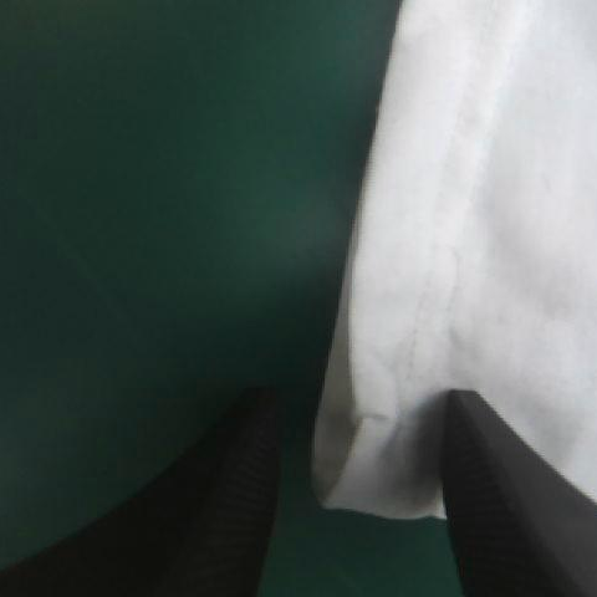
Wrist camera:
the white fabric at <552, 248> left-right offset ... 3.3 centimetres to the right
